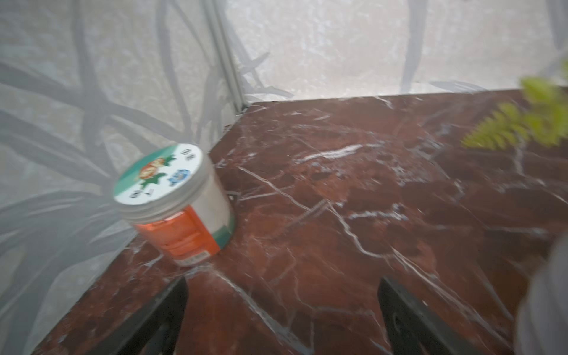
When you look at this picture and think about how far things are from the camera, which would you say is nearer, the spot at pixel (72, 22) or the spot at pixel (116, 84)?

The spot at pixel (72, 22).

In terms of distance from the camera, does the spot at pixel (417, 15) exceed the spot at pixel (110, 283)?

Yes.

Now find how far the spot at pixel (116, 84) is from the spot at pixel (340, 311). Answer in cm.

About 38.1 centimetres.

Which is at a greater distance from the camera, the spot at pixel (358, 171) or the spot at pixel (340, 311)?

The spot at pixel (358, 171).

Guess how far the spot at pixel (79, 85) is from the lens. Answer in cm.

About 24.6 centimetres.

